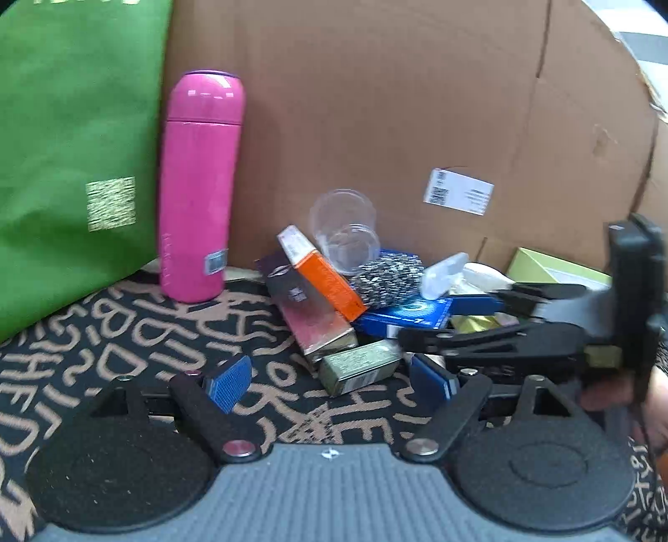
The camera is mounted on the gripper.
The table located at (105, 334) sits 195 mm from the camera.
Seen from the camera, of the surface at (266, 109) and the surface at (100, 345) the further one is the surface at (266, 109).
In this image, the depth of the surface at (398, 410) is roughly 205 mm.
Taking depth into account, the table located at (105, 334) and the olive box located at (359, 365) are 199 mm apart.
